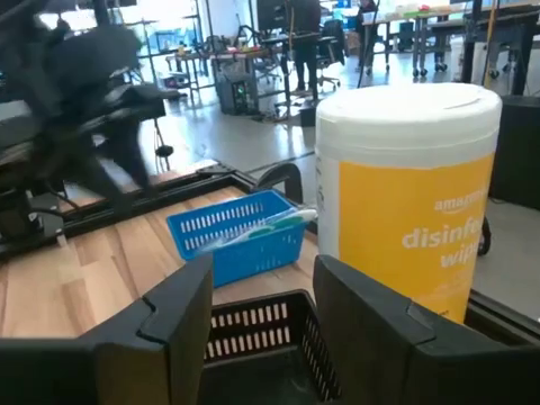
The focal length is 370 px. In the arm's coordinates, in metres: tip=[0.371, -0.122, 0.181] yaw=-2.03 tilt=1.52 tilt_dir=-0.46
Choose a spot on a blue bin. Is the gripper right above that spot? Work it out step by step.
Blue bin: pixel (263, 253)
Spot straight below the gripper: below the picture
Error right in the picture ≈ 0.000 m
Error up in the picture ≈ 0.275 m
Picture right, in the arm's axes = (cos(yaw), sin(yaw)) = (cos(-2.03), sin(-2.03)) = (-0.443, -0.896)
Picture up, in the arm's axes = (-sin(yaw), cos(yaw)) = (0.896, -0.443)
Move = error right × picture right + error up × picture up = 0.000 × (-0.443, -0.896) + 0.275 × (0.896, -0.443) = (0.246, -0.122) m
Target = tip + move = (0.371, -0.122) + (0.246, -0.122) = (0.617, -0.244) m
Length of the move = √(0.246² + (-0.122)²) = 0.275 m
Lined up (within 0.02 m)? 0.275 ≥ 0.02, so no
